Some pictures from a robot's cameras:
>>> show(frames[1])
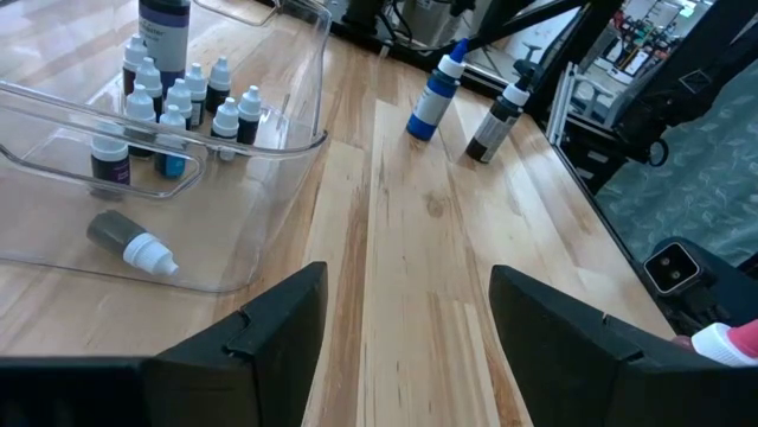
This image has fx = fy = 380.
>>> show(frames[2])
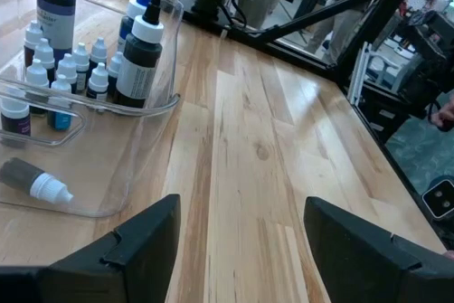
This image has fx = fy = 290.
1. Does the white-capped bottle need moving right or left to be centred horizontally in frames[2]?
Right
